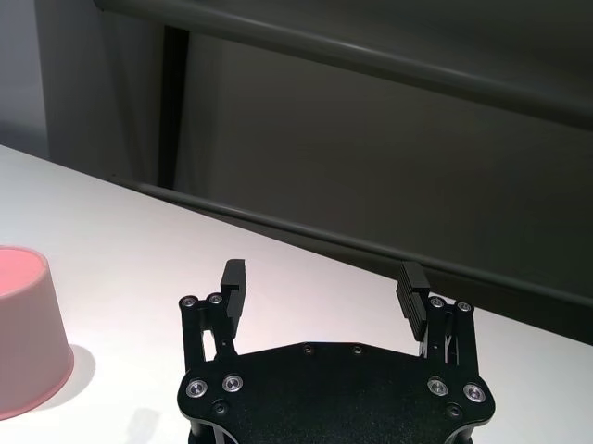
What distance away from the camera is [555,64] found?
2.401ft

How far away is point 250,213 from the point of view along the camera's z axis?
79.3cm

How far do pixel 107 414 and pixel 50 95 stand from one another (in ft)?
1.703

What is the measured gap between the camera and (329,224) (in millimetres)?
948

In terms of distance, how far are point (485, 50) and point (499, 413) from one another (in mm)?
713

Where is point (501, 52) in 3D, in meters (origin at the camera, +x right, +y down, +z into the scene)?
(0.414, -0.355, 0.738)

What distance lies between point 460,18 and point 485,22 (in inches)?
2.03

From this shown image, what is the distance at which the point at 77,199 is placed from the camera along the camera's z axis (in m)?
0.444

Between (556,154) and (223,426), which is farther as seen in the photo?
(556,154)

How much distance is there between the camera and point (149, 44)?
2.586ft

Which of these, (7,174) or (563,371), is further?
(7,174)

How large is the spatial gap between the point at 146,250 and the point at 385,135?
61.4 cm

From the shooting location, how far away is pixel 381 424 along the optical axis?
0.318ft

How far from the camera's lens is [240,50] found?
2.621ft

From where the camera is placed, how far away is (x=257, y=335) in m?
0.314

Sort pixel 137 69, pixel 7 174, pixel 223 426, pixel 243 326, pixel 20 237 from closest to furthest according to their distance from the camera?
pixel 223 426, pixel 243 326, pixel 20 237, pixel 7 174, pixel 137 69

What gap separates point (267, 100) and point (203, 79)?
0.161 metres

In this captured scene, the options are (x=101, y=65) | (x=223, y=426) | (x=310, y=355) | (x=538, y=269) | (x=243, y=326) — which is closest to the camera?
(x=223, y=426)

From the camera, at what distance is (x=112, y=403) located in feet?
0.762

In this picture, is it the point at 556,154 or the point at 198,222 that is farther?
the point at 556,154

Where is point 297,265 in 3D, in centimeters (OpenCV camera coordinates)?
(-0.1, 4.5, 42.4)

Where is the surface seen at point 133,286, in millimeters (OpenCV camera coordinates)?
(-151, 55, 332)

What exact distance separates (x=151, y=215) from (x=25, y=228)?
0.416 feet
